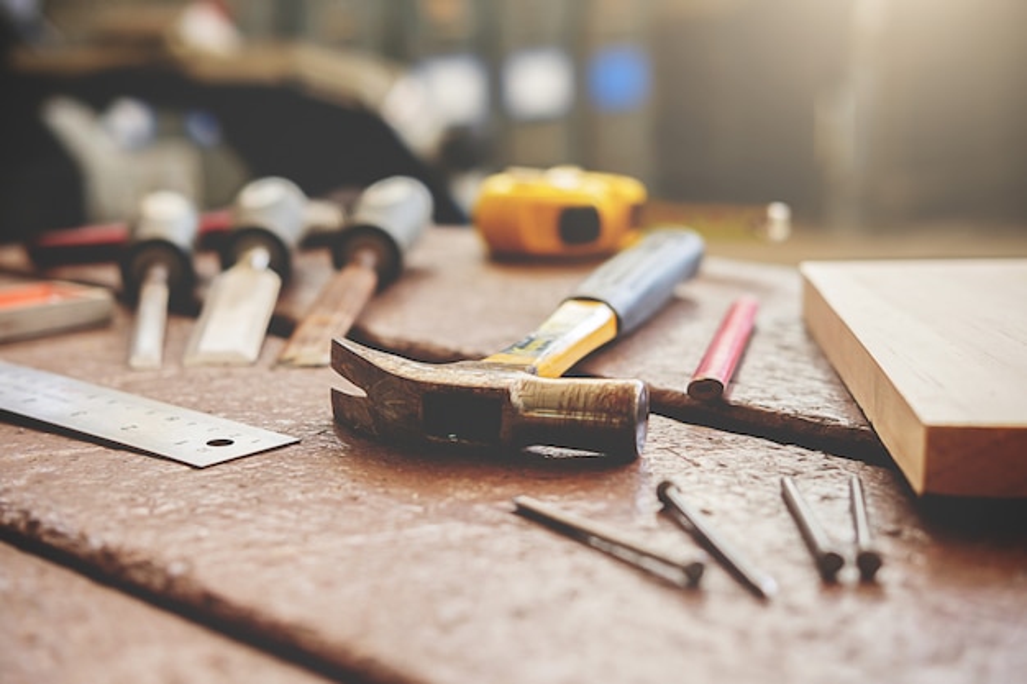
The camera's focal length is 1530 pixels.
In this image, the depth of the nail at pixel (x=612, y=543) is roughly 21 inches.
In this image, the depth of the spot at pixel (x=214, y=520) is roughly 22 inches.
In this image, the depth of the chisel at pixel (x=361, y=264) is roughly 36 inches.
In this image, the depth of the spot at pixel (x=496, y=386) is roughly 24 inches.
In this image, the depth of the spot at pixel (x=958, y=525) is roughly 22 inches.
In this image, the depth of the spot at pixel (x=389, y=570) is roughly 21 inches.
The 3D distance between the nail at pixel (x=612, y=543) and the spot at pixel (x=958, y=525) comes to 5 inches.
